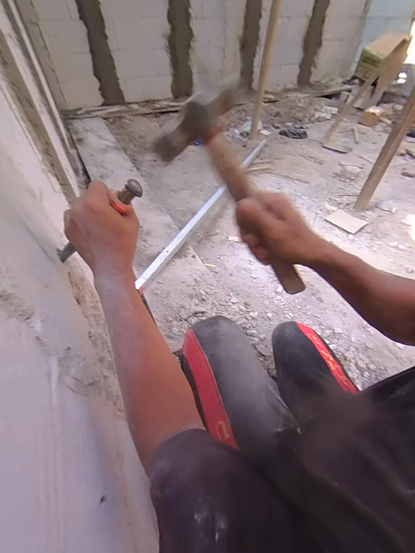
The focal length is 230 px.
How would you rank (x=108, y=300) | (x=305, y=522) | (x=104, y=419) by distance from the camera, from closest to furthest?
(x=305, y=522)
(x=108, y=300)
(x=104, y=419)

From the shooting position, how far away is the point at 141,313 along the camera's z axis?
31.4 centimetres

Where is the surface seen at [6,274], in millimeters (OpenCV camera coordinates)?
(-183, -2, 214)

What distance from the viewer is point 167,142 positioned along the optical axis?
260mm

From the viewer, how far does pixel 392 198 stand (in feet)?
4.537

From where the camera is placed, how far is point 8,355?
191 millimetres

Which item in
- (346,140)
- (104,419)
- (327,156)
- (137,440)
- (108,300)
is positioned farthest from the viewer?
(346,140)

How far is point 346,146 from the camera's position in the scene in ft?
6.341

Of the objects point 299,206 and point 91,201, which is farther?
point 299,206

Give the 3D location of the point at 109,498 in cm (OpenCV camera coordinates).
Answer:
(-11.7, 26.7, 28.2)

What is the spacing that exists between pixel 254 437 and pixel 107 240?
362mm

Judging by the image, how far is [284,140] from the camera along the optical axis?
208.0 cm

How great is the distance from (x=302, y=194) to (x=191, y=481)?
1595 millimetres

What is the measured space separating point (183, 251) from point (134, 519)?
2.806ft

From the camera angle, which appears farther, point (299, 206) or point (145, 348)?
point (299, 206)

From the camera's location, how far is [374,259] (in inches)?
45.63

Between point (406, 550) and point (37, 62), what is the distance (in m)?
2.476

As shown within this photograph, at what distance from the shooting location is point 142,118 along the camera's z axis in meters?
2.150

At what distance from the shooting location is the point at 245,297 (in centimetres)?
102.6

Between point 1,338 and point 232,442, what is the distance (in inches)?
12.99

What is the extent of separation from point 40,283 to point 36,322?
0.053 meters

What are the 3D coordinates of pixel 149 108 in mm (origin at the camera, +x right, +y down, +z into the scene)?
(-559, -1614, 2250)

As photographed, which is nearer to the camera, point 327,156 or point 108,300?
point 108,300
